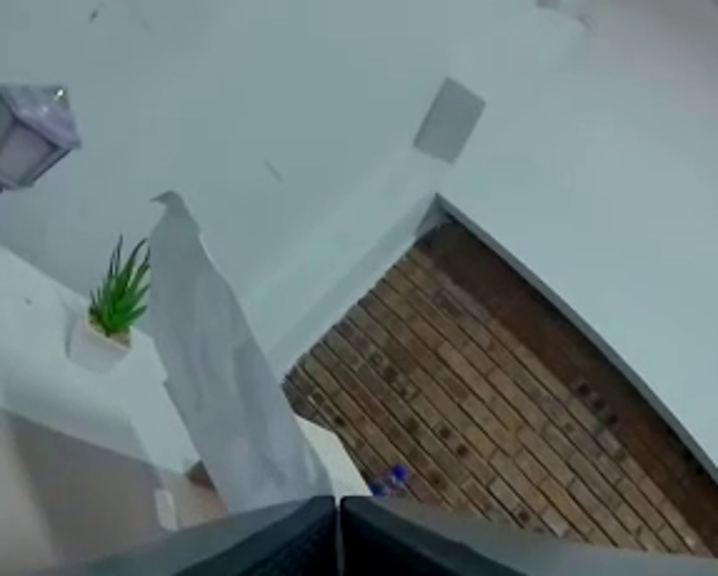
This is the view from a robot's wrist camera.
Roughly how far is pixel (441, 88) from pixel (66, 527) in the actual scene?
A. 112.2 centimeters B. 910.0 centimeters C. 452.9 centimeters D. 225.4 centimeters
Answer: A
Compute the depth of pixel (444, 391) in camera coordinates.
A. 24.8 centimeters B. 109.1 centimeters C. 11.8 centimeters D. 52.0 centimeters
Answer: B
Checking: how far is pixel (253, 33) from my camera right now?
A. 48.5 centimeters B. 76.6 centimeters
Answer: A
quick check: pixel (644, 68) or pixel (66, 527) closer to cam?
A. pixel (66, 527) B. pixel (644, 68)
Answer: A
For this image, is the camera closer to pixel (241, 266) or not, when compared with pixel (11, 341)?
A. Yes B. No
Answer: B
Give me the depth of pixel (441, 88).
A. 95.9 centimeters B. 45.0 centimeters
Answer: A
